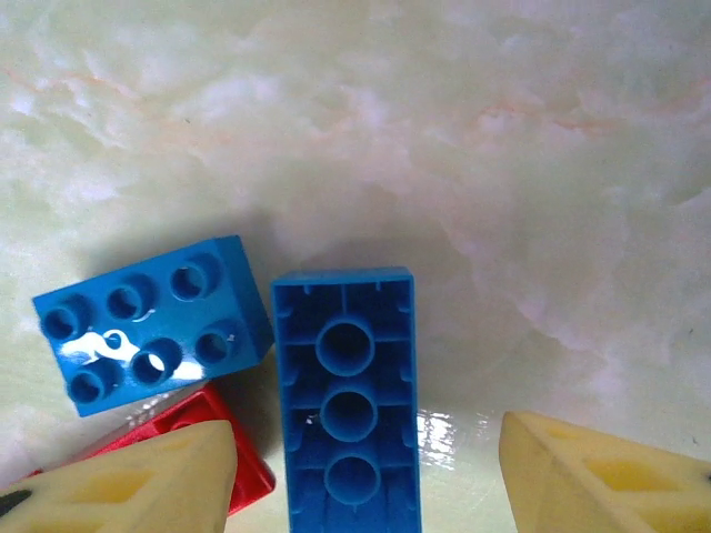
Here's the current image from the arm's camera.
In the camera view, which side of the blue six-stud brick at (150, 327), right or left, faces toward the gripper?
right

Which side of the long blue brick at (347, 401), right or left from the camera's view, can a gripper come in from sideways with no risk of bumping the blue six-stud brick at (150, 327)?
right

